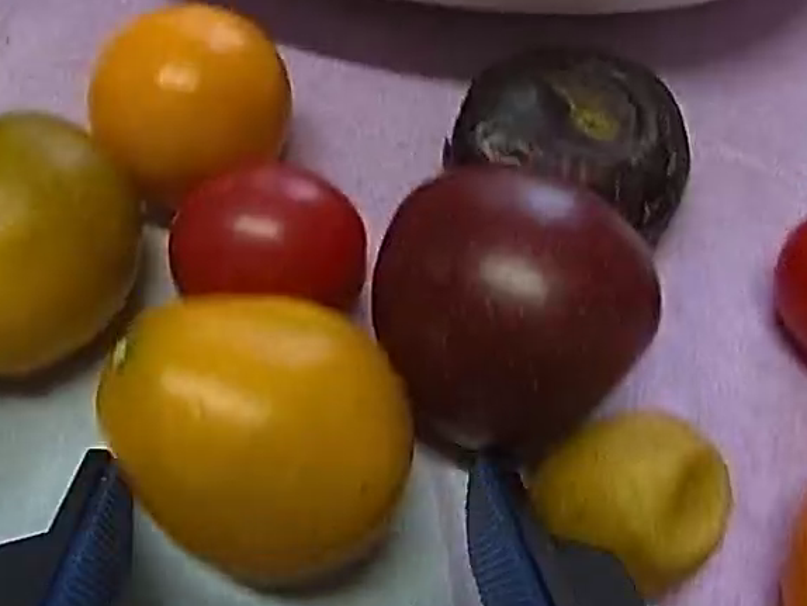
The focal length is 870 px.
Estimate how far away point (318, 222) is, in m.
0.128
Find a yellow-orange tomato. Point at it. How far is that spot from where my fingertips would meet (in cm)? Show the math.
Where the fingertips would meet: pixel (310, 491), depth ≈ 12.9 cm
Yellow-orange tomato: pixel (255, 421), depth ≈ 9.9 cm
Forward = object depth - fingertip depth = 9.9 - 12.9 = -3.0 cm
Right of the fingertips ≈ -0.7 cm
Down from the fingertips ≈ -1.7 cm
Total distance = sqrt(forward^2 + right^2 + down^2) = sqrt((-3.0)^2 + (-0.7)^2 + (-1.7)^2) = 3.5 cm
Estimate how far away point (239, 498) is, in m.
0.099
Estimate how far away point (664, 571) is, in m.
0.102
